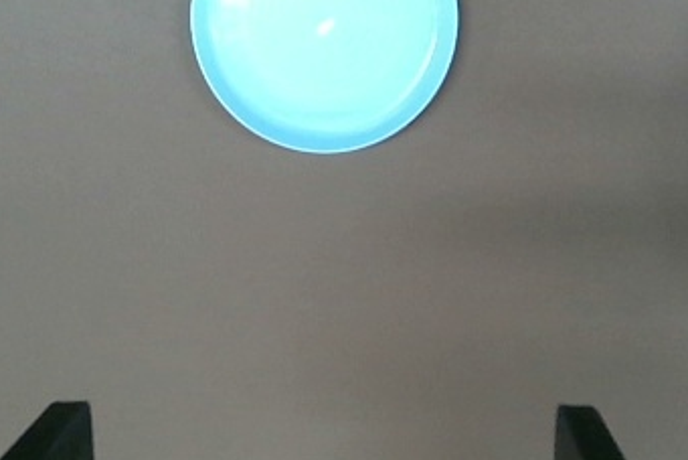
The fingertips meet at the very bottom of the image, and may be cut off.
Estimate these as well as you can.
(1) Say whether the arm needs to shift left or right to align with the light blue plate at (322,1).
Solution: Left for the light blue plate at (322,1).
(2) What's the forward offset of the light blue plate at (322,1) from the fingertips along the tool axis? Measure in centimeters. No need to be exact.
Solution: Approx. 40 cm.
